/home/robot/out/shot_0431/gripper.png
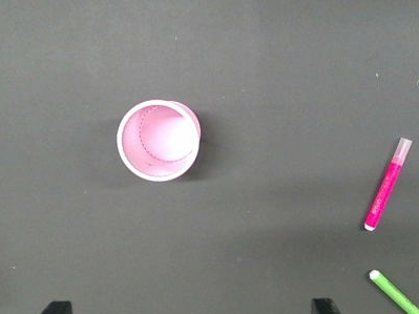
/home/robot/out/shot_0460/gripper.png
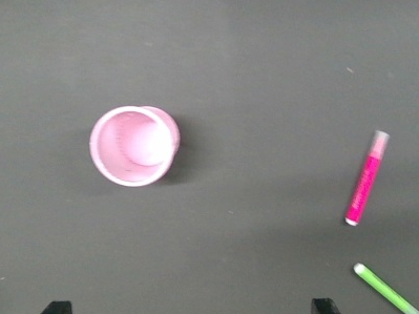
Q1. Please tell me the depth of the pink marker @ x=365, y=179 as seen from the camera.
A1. 0.545 meters

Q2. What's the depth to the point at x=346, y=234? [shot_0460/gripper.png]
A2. 0.565 meters

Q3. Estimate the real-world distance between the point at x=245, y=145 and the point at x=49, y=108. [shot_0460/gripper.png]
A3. 0.265 meters

